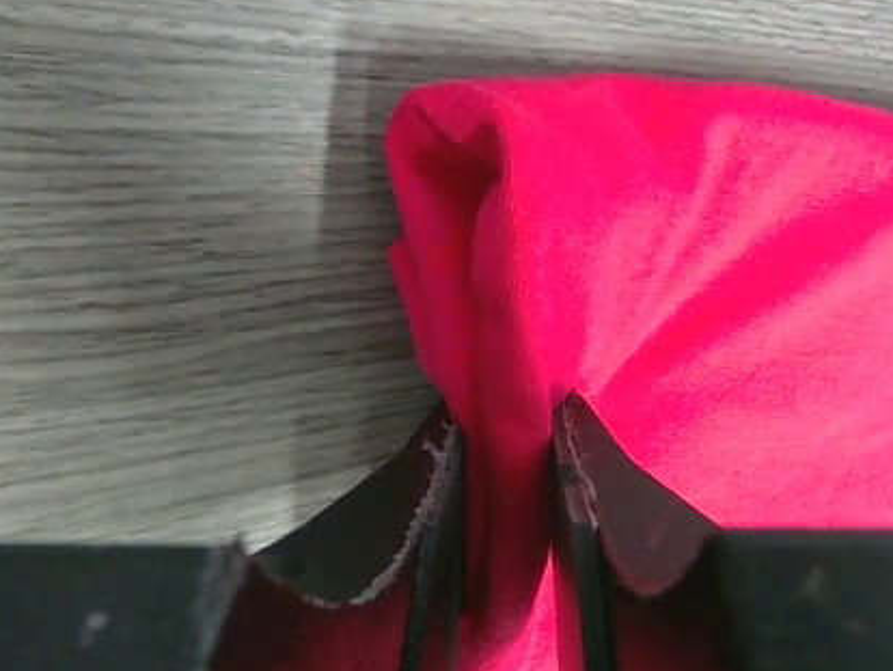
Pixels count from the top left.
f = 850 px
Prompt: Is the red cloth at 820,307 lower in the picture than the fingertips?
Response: No.

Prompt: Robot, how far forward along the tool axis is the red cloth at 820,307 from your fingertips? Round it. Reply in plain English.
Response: The gripper's remaining advance to be level with the red cloth at 820,307 is 3 centimeters.

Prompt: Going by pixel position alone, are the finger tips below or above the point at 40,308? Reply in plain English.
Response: In the picture, the finger tips are below the point at 40,308.

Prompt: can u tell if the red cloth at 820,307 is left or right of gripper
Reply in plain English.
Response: The red cloth at 820,307 lies to the gripper's right.

